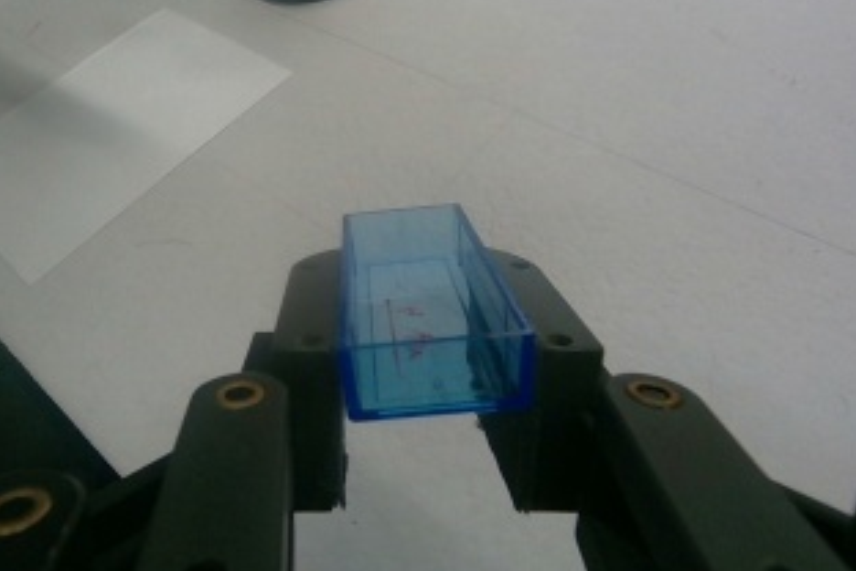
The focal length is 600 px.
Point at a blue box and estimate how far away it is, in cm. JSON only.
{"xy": [434, 344], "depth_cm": 7.5}
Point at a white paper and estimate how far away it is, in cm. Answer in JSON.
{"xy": [64, 163], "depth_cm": 27.0}
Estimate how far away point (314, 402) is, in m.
0.077
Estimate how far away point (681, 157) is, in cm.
22.1
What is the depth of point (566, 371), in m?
0.073
